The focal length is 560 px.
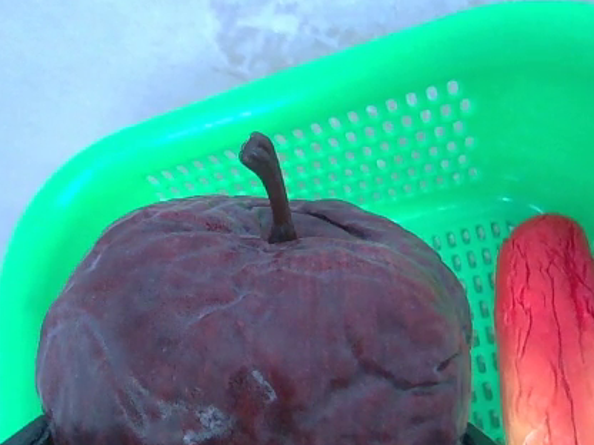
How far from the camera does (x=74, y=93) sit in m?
0.369

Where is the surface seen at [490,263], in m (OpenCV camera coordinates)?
(0.087, 0.019, 0.263)

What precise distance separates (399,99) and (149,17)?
22.3 centimetres

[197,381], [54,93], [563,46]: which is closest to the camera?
[197,381]

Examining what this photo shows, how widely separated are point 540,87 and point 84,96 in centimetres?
28.0

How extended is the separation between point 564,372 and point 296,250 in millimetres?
159

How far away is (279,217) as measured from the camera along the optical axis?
9.4 cm

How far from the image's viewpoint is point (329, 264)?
0.268 ft

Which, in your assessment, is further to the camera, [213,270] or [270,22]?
[270,22]

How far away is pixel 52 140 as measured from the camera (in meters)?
0.365

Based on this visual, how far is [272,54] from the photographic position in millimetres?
330

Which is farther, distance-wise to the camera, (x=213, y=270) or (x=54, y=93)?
(x=54, y=93)

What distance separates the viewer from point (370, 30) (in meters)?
0.314

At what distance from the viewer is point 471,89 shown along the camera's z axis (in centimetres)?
20.5

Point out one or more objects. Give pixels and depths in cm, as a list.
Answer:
- maroon apple (252,361): 7.2 cm

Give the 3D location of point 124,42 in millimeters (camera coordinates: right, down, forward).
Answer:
(-113, -118, 367)

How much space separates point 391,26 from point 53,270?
0.213 meters

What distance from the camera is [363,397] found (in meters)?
0.075
